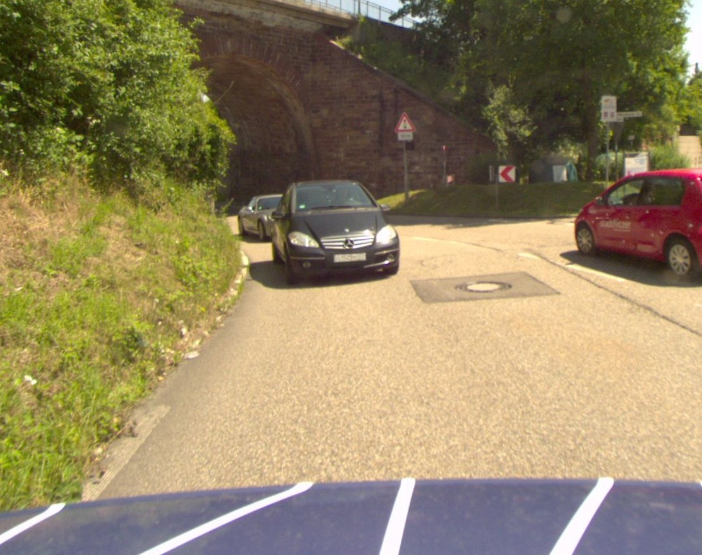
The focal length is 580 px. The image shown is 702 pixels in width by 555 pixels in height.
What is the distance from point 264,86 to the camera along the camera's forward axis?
92.0ft

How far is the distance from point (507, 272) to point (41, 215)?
22.1ft

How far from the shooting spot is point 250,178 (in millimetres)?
34236

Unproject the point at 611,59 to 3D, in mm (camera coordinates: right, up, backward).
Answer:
(9728, 8020, -19903)

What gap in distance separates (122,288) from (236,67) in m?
22.9

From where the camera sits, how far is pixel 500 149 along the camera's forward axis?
24795 millimetres

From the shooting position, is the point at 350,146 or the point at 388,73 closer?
the point at 388,73

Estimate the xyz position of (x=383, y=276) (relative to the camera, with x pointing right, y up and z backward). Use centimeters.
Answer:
(56, 4, -894)

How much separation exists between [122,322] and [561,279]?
6.23 meters

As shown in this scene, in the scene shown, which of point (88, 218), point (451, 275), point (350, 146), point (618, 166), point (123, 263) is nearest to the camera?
point (123, 263)

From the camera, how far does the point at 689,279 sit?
7134 millimetres

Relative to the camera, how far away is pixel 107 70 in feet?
27.3

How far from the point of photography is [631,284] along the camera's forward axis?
8.15 metres

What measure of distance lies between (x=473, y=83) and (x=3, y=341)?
2435cm

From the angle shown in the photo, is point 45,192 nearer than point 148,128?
Yes

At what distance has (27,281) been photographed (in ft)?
18.1

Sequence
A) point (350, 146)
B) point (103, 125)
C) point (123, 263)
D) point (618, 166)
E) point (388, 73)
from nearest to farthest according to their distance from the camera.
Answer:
1. point (123, 263)
2. point (103, 125)
3. point (618, 166)
4. point (388, 73)
5. point (350, 146)

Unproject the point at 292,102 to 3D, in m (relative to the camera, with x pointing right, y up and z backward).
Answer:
(-2.68, 8.45, -27.61)

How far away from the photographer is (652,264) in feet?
25.7

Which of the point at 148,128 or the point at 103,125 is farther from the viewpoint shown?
the point at 148,128

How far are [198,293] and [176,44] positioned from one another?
4.24 meters

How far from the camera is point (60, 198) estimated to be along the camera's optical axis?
732 centimetres

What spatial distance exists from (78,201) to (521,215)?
43.2 ft
